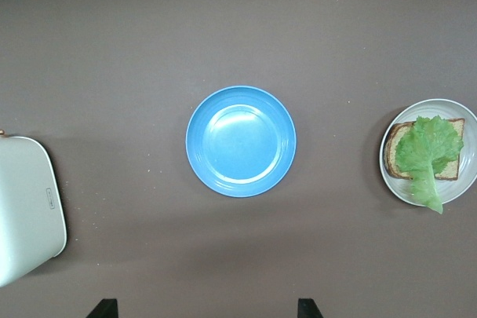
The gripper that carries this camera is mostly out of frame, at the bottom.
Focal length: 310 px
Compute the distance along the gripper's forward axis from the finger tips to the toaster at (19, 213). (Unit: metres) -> approx. 0.288 metres
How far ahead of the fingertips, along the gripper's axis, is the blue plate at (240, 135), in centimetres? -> approx. 41.0 centimetres
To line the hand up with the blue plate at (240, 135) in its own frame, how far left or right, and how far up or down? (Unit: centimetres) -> right 3.2 centimetres, up 12.6 centimetres
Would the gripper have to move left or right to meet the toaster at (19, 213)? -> left
